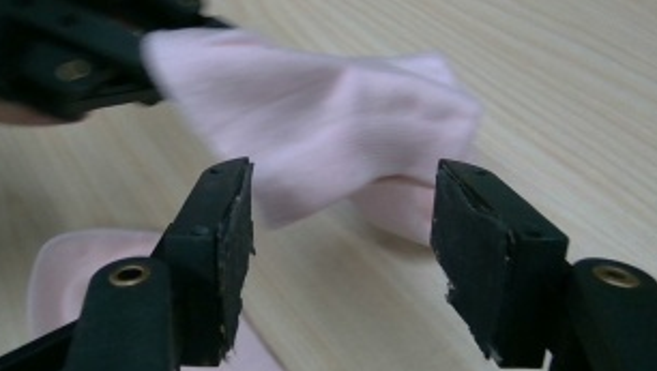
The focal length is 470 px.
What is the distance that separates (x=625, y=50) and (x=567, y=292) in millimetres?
246

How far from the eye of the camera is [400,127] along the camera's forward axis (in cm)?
13.4

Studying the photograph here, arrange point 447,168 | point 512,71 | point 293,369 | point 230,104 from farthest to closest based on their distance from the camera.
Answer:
1. point 512,71
2. point 293,369
3. point 230,104
4. point 447,168

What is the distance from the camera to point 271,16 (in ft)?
0.968

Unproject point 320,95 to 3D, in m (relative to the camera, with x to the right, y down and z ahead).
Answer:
(-0.002, -0.024, 0.126)

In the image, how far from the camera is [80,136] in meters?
0.259

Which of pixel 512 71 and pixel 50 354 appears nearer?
pixel 50 354

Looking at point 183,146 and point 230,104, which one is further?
point 183,146

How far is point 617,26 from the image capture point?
0.270m

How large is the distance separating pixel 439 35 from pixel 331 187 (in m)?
0.185

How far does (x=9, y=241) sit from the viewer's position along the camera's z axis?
230 millimetres

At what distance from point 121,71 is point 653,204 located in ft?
0.747

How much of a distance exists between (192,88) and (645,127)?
0.227m

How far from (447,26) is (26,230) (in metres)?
0.260

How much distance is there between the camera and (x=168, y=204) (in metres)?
0.234

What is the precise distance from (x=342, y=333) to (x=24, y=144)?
0.687ft

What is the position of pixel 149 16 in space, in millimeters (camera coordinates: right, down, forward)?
(-53, -50, 132)

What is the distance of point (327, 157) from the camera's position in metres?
0.126

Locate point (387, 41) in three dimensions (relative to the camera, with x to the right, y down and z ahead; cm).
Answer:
(3.5, -8.6, 27.7)

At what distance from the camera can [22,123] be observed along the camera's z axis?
120mm

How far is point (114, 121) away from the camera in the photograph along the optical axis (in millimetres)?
263

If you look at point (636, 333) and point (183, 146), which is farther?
point (183, 146)

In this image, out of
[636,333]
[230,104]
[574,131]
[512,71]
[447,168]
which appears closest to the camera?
[636,333]
